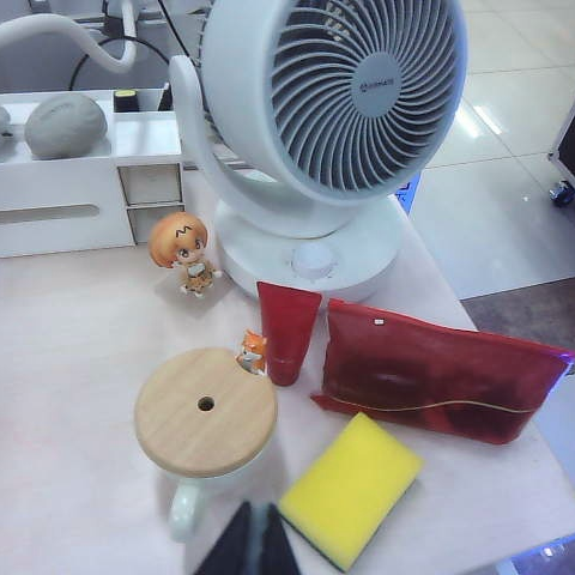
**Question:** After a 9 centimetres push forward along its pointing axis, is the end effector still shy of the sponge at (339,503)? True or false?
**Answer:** true

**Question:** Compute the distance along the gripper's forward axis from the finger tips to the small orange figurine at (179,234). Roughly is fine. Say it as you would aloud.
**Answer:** forty centimetres

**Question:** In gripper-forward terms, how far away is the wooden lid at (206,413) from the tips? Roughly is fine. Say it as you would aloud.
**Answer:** twenty-four centimetres

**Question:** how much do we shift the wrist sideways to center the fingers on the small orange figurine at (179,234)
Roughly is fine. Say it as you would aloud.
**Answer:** twelve centimetres left

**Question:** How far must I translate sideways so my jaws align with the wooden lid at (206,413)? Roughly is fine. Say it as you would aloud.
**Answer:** seven centimetres left

